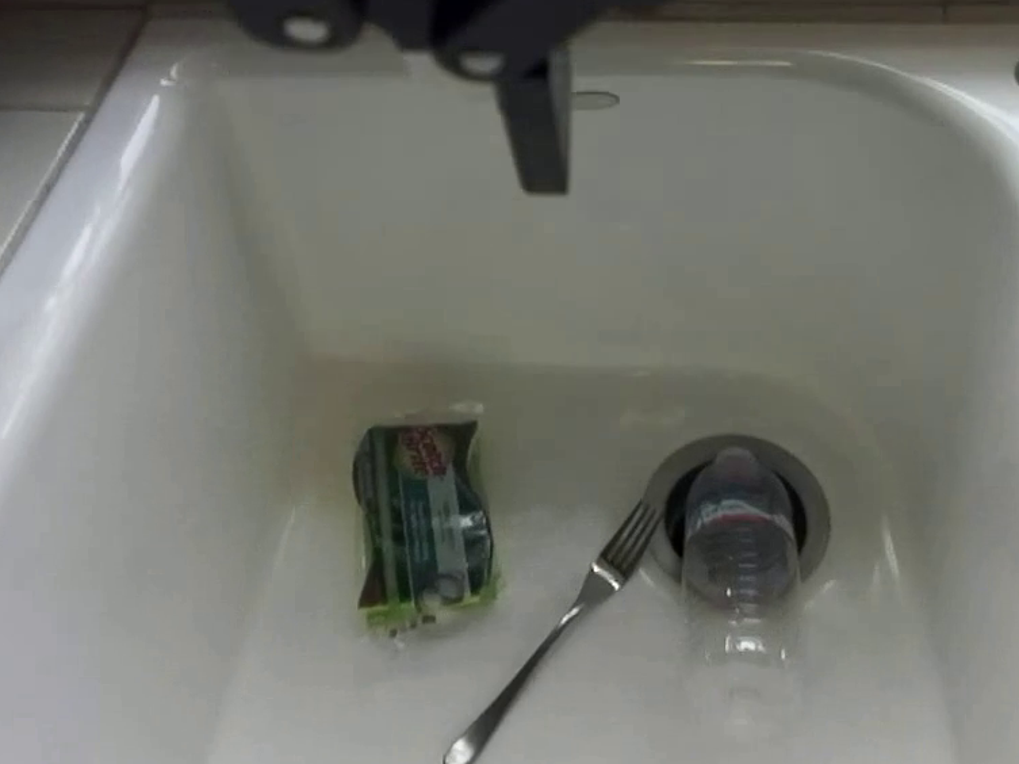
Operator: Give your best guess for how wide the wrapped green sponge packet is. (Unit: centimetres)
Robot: 5.0 cm
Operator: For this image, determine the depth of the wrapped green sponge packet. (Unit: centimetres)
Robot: 39.4 cm
